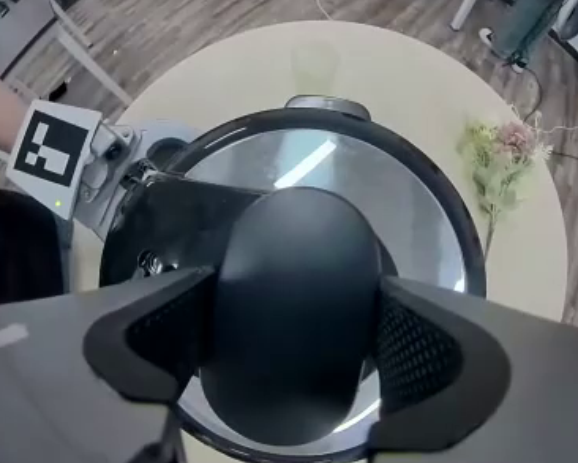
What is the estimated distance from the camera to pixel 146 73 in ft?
4.32

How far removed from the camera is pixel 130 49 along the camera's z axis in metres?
1.36

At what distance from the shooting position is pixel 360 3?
1.21m

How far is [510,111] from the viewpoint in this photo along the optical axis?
1.185ft

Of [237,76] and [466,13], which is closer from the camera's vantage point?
[237,76]

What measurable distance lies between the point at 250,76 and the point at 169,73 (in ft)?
0.66

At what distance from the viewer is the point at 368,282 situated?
0.362 ft

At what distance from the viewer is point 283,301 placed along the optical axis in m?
0.11

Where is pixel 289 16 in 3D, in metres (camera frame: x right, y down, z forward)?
(-0.002, -1.516, 1.252)

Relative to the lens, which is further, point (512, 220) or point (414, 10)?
point (414, 10)

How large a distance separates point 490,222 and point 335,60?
1.264 ft

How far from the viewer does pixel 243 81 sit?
15.92 inches

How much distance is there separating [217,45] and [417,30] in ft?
5.39

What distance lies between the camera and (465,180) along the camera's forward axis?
14.08 inches

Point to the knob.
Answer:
(292, 239)

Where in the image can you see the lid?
[439, 201]

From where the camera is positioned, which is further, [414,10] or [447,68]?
[414,10]

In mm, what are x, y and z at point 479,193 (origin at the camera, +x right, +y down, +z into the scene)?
(333, -47, 350)

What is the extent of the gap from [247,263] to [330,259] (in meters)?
0.04
